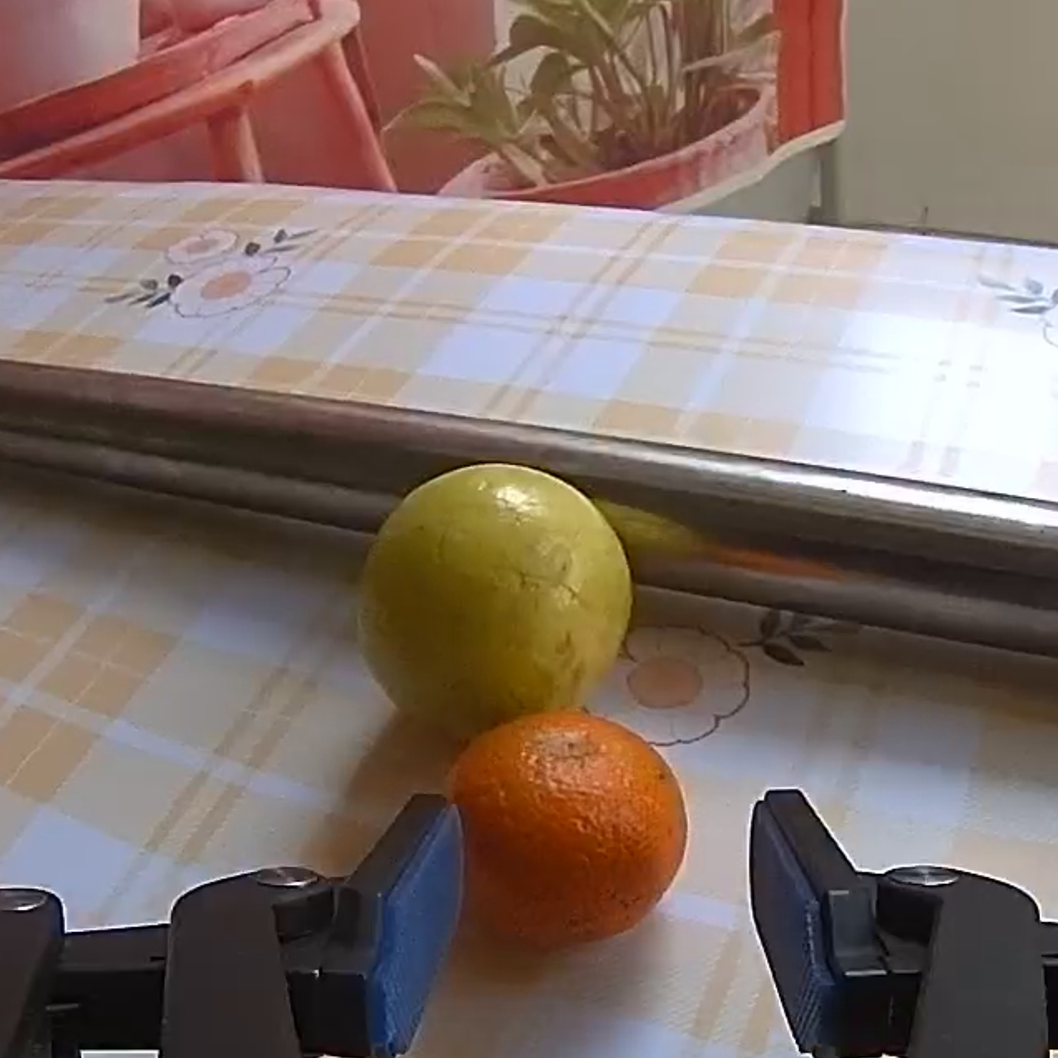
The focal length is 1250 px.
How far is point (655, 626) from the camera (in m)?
0.239
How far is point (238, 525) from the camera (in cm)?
27.9
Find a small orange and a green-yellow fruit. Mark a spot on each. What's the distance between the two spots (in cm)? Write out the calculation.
Small orange: pixel (575, 826), depth ≈ 17.4 cm
Green-yellow fruit: pixel (492, 587), depth ≈ 19.7 cm
Gap across the image ≈ 3.6 cm
Depth gap = 19.7 − 17.4 = 2.3 cm
Distance = √(gap across the image² + depth gap²) = √(3.6² + 2.3²) = 4.3 cm
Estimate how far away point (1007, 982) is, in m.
0.078
